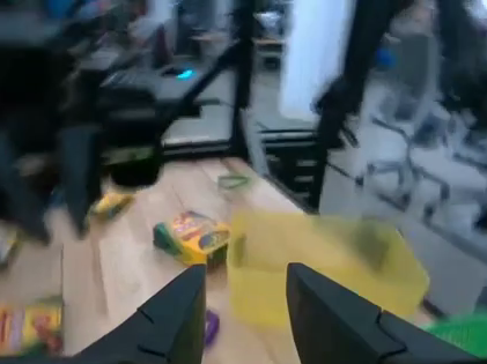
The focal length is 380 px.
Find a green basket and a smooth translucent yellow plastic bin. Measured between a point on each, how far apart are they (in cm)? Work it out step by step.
Green basket: at (473, 333), depth ~ 30.9 cm
Smooth translucent yellow plastic bin: at (355, 250), depth ~ 45.6 cm
Offset in the image plane ~ 7.0 cm
Depth offset = 45.6 - 30.9 = 14.7 cm
Straight-line distance = sqrt(offset in the image plane**2 + depth offset**2) = sqrt(7.0**2 + 14.7**2) = 16.3 cm
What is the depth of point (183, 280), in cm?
9.1
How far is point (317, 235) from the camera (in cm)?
45.2
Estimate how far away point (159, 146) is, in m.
0.29
